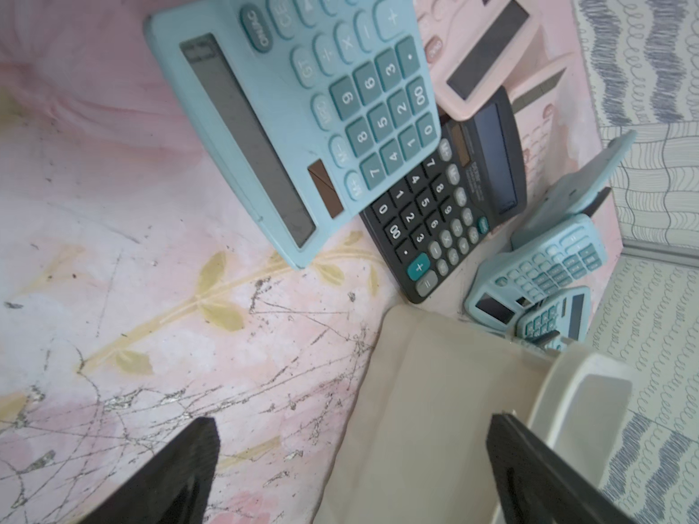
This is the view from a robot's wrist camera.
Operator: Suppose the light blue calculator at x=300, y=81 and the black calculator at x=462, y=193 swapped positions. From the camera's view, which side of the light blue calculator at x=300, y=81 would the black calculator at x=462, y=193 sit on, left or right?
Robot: Left
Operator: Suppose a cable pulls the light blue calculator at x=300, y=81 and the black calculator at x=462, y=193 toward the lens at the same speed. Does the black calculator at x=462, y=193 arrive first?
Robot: No
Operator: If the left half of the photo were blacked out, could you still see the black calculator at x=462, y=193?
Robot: Yes
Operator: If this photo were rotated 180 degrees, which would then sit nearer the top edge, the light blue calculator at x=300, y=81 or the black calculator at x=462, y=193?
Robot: The black calculator
